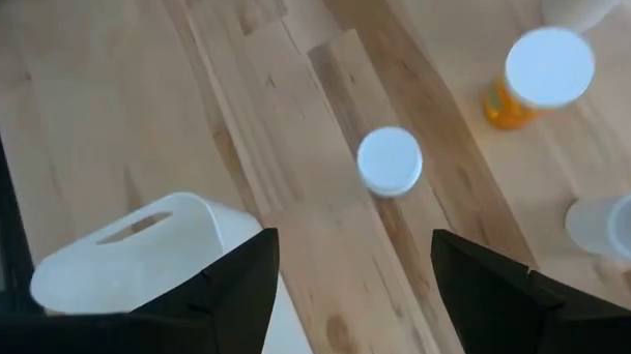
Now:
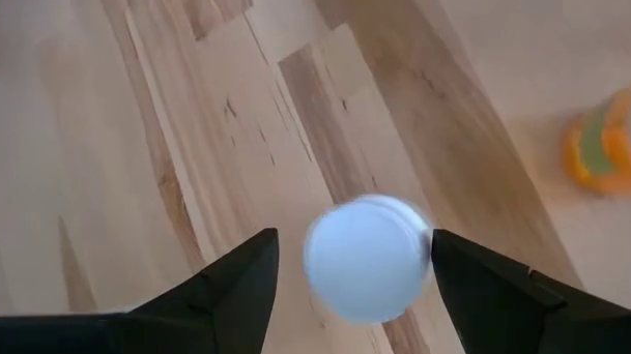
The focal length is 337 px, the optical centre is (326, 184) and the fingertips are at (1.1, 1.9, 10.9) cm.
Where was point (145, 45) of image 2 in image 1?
[202, 37]
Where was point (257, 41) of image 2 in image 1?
[291, 38]
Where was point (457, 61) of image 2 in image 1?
[422, 53]
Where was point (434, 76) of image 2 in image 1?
[409, 62]
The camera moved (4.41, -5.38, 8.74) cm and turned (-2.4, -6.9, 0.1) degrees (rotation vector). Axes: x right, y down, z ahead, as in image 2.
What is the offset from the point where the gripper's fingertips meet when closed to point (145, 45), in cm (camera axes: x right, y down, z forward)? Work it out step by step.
Match in image 1: (202, 37)
Lens distortion: small
With the camera's turn undone = (202, 37) rotated by (2.4, 6.9, -0.1) degrees = (244, 26)
Disparity in x = 244 - 145 = 99 px
Pixels from centre = 244 - 326 = -82 px
Depth = (focal length × move right - pixels from centre × move ahead) / disparity = (337 × 4.41 - (-82) × 8.74) / 99 = (1486.17 - (-716.68)) / 99 = 2202.85 / 99 = 22.3 cm
Right of the camera ≈ -12.2 cm
Down from the camera ≈ -9.4 cm
Offset = (right, down, depth) - fingertips = (-12.2, -9.4, 22.3) - (1.1, 1.9, 10.9) = (-13.3, -11.3, 11.4) cm
Between the fingers? no
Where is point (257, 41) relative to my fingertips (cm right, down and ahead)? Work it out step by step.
Match in image 1: (291, 38)
Lens distortion: small
With the camera's turn undone = (291, 38) rotated by (2.4, 6.9, -0.1) degrees = (331, 22)
Disparity in x = 331 - 257 = 74 px
Pixels from centre = 331 - 326 = 5 px
Depth = (focal length × move right - pixels from centre × move ahead) / disparity = (337 × 4.41 - 5 × 8.74) / 74 = (1486.17 - 43.7) / 74 = 1442.47 / 74 = 19.5 cm
Right of the camera = (x - centre x) × depth / focal length = (257 - 326) × 19.5 / 337 = -4.0 cm
Down from the camera = (y - centre y) × depth / focal length = (41 - 184) × 19.5 / 337 = -8.3 cm
Offset = (right, down, depth) - fingertips = (-4.0, -8.3, 19.5) - (1.1, 1.9, 10.9) = (-5.1, -10.2, 8.6) cm
Between the fingers? no
